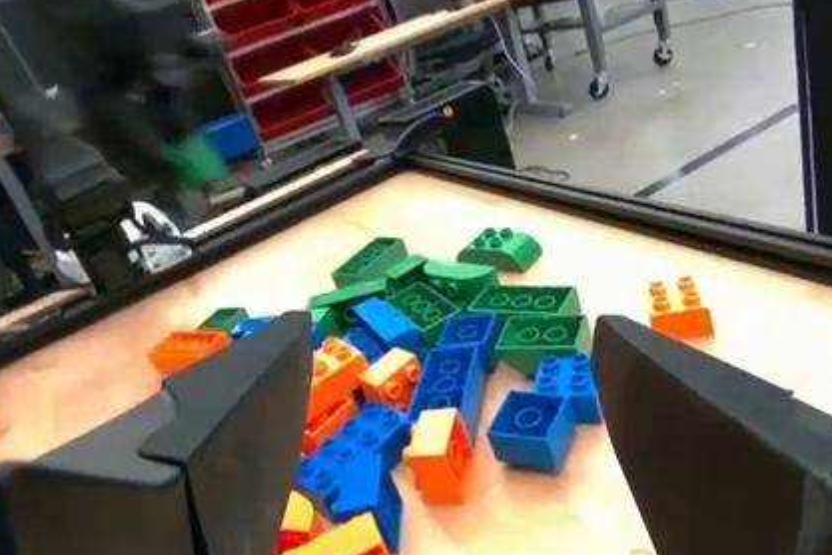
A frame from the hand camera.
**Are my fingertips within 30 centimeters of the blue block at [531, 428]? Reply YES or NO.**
YES

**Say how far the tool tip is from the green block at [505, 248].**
Something like 39.7 centimeters.

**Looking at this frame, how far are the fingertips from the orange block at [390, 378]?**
Distance is 26.9 centimeters.

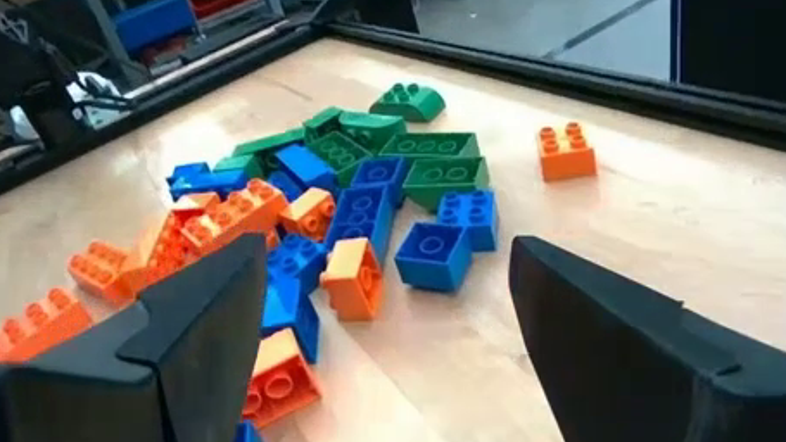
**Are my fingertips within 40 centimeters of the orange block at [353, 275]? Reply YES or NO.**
YES

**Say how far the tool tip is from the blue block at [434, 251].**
Something like 19.8 centimeters.

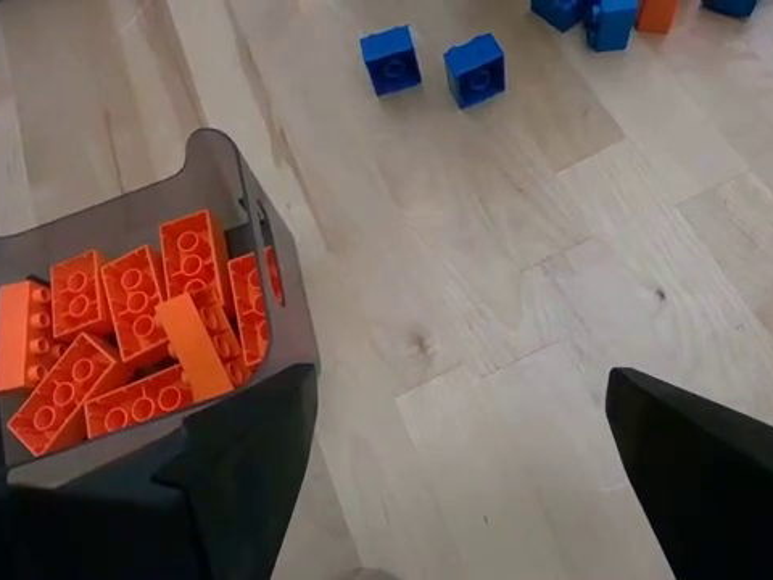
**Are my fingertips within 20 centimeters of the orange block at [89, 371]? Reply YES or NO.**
NO

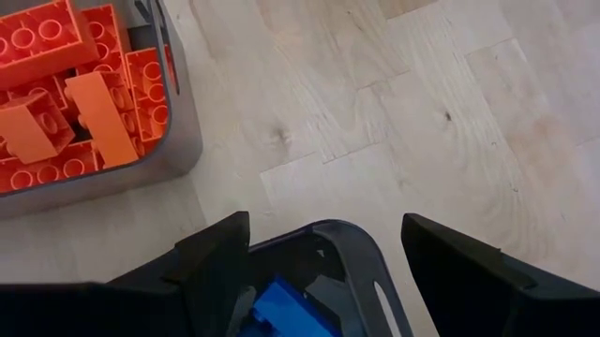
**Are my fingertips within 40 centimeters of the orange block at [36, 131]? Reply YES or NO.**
YES

